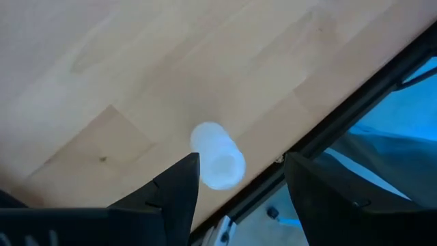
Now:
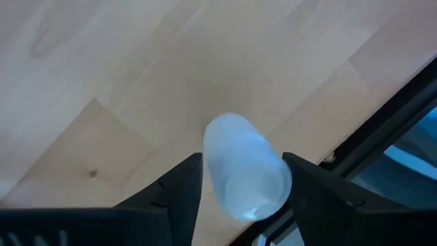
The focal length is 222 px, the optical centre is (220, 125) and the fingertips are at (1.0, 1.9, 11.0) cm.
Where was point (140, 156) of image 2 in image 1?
[141, 148]
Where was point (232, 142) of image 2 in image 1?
[209, 141]
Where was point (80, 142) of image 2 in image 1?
[96, 135]
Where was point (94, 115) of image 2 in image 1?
[110, 117]
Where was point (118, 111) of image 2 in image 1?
[128, 114]
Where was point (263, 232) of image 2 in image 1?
[228, 213]
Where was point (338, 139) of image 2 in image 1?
[285, 146]
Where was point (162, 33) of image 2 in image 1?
[168, 61]
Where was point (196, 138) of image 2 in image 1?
[184, 138]
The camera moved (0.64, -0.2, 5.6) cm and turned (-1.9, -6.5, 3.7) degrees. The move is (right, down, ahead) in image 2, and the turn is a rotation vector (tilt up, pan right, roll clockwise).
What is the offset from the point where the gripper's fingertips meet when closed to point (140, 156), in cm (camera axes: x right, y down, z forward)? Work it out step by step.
Same point in image 1: (141, 148)
Lens distortion: small
Corrected for the turn = (141, 148) rotated by (1.9, 6.5, -3.7) degrees = (170, 144)
Parallax in x = 170 − 140 = 30 px
Pixels from centre = 170 − 220 = -50 px
Depth = (focal length × move right − pixels from centre × move ahead) / parallax = (222 × 0.64 − (-50) × 5.6) / 30 = (142.08 − (-280)) / 30 = 422.08 / 30 = 14.1 cm
Right of the camera = (x − centre x) × depth / focal length = (140 − 220) × 14.1 / 222 = -5.1 cm
Down from the camera = (y − centre y) × depth / focal length = (156 − 125) × 14.1 / 222 = 2.0 cm
Offset = (right, down, depth) − fingertips = (-5.1, 2.0, 14.1) − (1.0, 1.9, 11.0) = (-6.1, 0.1, 3.1) cm
Between the fingers? no
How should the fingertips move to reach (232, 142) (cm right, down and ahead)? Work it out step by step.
Same point in image 1: (209, 141)
Lens distortion: small
Corrected for the turn = (209, 141) rotated by (1.9, 6.5, -3.7) degrees = (235, 133)
Parallax in y = 133 − 142 = -9 px, too small to triangulate
Depth ≈ 10.4 cm
Right of the camera = (x − centre x) × depth / focal length = (232 − 220) × 10.4 / 222 = 0.6 cm
Down from the camera = (y − centre y) × depth / focal length = (142 − 125) × 10.4 / 222 = 0.8 cm
Offset = (right, down, depth) − fingertips = (0.6, 0.8, 10.4) − (1.0, 1.9, 11.0) = (-0.4, -1.1, -0.6) cm
Between the fingers? maybe
